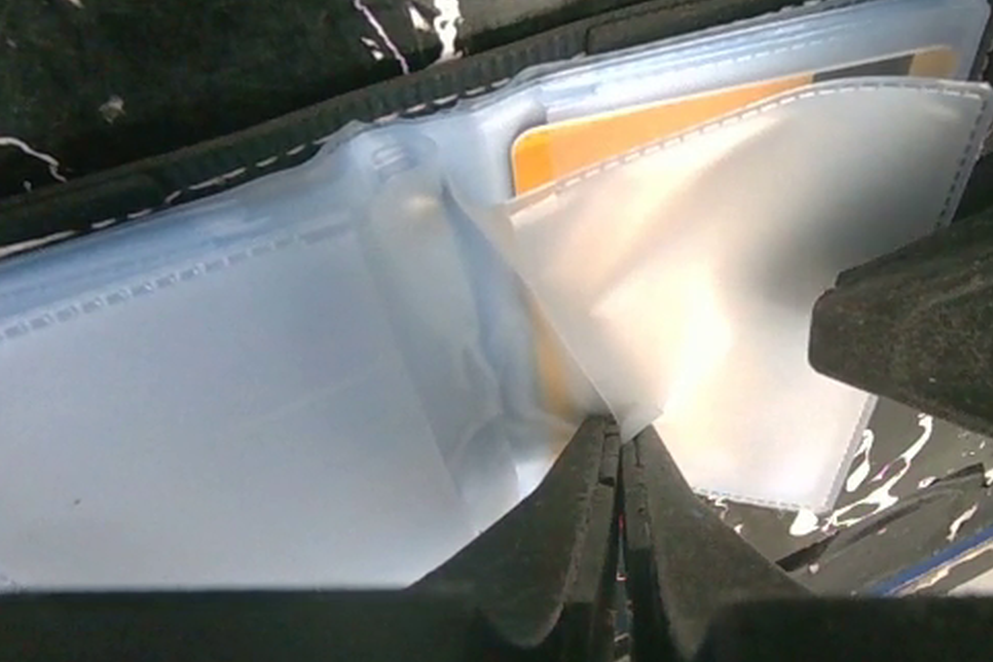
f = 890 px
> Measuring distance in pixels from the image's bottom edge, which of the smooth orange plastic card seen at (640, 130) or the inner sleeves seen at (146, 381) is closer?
the inner sleeves
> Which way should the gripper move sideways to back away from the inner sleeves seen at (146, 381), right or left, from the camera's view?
right
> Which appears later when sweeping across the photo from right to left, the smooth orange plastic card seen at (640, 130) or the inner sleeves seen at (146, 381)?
the inner sleeves
